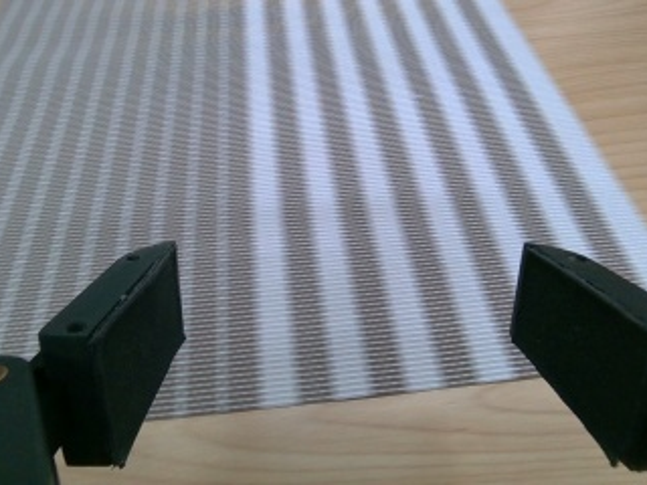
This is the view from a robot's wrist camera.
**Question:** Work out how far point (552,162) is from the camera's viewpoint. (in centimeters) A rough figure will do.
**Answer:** 19

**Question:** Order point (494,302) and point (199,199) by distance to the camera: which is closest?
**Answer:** point (494,302)

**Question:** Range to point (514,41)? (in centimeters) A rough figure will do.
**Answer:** 24

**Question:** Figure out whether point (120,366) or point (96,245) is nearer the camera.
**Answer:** point (120,366)

